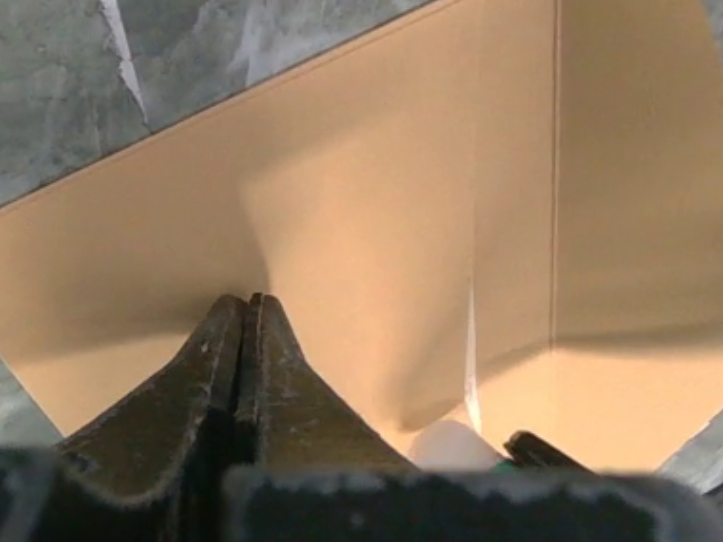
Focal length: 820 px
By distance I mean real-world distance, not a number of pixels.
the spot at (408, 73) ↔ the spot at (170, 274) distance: 5.2 centimeters.
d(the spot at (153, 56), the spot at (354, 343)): 8.3 centimeters.
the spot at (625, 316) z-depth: 20.9 centimeters.
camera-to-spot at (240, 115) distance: 12.3 centimeters.
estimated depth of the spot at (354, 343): 17.5 centimeters.
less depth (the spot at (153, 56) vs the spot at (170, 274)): The spot at (153, 56).
